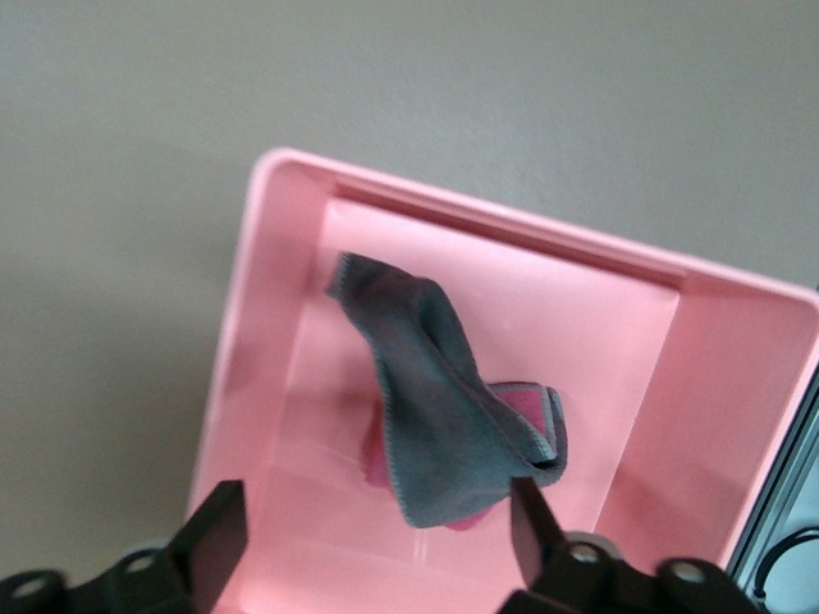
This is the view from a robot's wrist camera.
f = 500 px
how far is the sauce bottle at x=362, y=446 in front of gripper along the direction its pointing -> I can't answer that: there isn't a sauce bottle in the photo.
